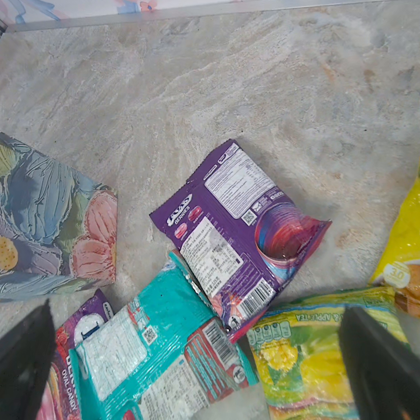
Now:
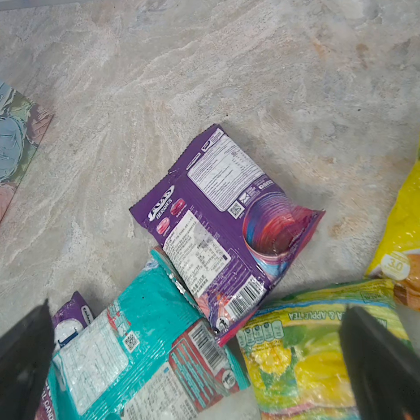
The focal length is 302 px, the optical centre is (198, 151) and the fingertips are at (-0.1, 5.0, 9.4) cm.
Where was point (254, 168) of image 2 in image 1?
[266, 180]
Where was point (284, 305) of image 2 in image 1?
[292, 307]
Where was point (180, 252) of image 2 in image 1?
[196, 255]
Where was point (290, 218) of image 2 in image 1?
[299, 226]
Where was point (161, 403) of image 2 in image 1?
[176, 392]
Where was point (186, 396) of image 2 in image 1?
[199, 386]
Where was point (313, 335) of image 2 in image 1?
[318, 335]
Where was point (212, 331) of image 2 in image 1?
[224, 329]
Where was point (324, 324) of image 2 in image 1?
[329, 325]
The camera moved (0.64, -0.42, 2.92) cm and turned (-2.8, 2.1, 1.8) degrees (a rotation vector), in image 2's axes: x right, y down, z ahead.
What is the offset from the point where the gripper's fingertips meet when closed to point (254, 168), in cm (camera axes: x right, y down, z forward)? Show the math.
Same point in image 1: (266, 180)
Lens distortion: small
With the camera's turn undone = (266, 180) rotated by (2.8, -2.1, -1.8) degrees = (255, 163)
Shift in y = 163 - 168 = -5 px, too small to triangulate
Depth by eye ≈ 28.9 cm
Right of the camera = (x - centre x) × depth / focal length = (254 - 198) × 28.9 / 302 = 5.4 cm
Down from the camera = (y - centre y) × depth / focal length = (168 - 151) × 28.9 / 302 = 1.6 cm
Offset = (right, down, depth) - fingertips = (5.4, 1.6, 28.9) - (-0.1, 5.0, 9.4) = (5.5, -3.4, 19.5) cm
Between the fingers? no
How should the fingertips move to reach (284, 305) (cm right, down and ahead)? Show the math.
Same point in image 1: (292, 307)
Lens distortion: small
With the camera's turn undone = (292, 307) rotated by (2.8, -2.1, -1.8) degrees = (282, 284)
Shift in y = 284 - 305 = -21 px
Pixels from centre = 284 - 151 = 133 px
Depth = (focal length × move down - pixels from centre × move ahead) / shift = (302 × (-0.42) - 133 × 2.92) / (-21) = (-126.84 - 388.36) / (-21) = -515.2 / (-21) = 24.5 cm
Right of the camera ≈ 7.0 cm
Down from the camera ≈ 11.7 cm
Offset = (right, down, depth) - fingertips = (7.0, 11.7, 24.5) - (-0.1, 5.0, 9.4) = (7.1, 6.7, 15.1) cm
Between the fingers? no
